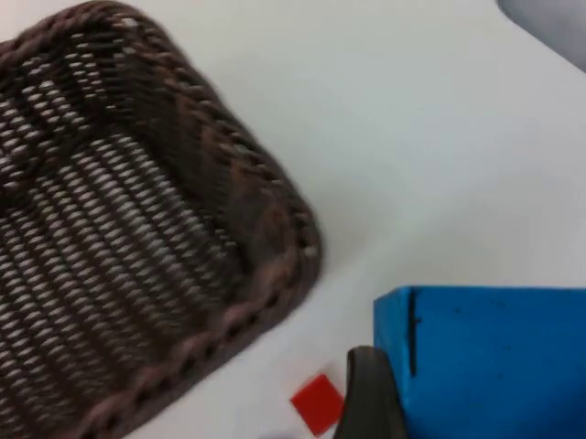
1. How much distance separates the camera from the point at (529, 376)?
93 millimetres from the camera.
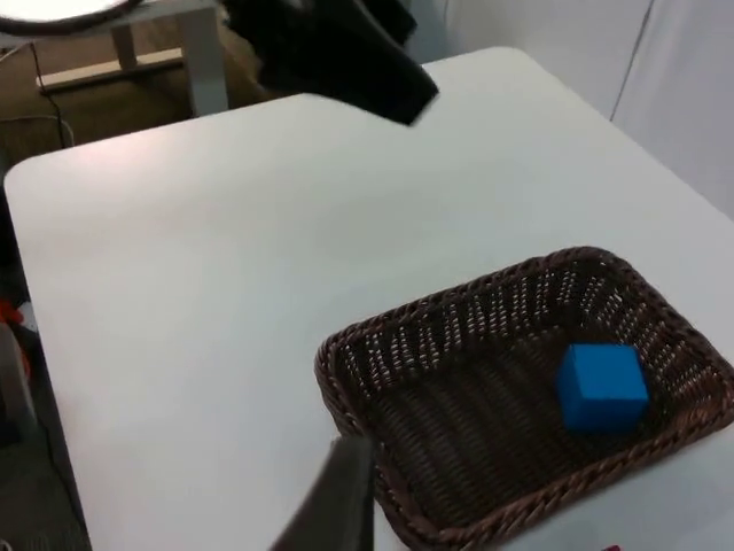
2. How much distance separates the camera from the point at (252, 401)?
584 millimetres from the camera.
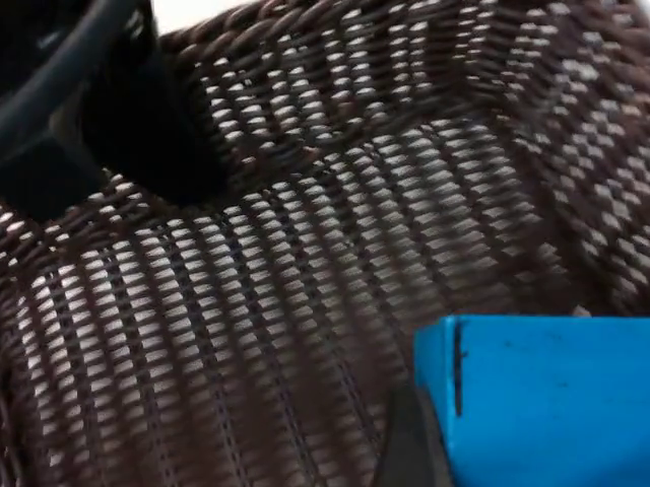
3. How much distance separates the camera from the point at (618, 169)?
221 millimetres from the camera.
